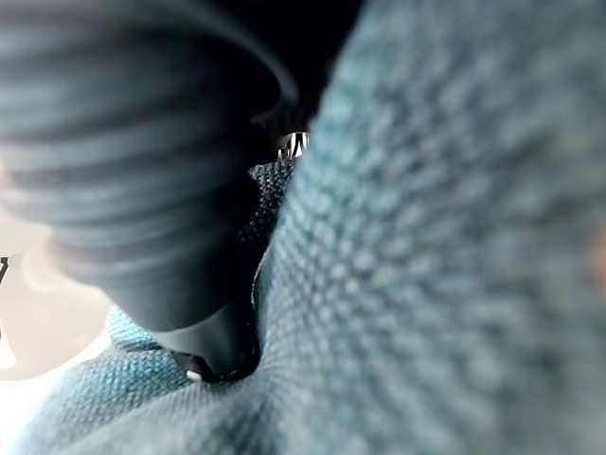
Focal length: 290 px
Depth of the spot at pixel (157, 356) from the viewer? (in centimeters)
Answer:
7.1 cm.
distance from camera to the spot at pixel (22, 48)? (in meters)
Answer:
0.028 m.
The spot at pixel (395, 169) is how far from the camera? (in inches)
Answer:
2.9 in.
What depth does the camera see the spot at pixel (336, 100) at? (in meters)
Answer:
0.077 m.
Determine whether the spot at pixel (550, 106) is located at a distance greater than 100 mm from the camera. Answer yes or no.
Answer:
No.
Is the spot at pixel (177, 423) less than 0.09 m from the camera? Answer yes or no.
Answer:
Yes.
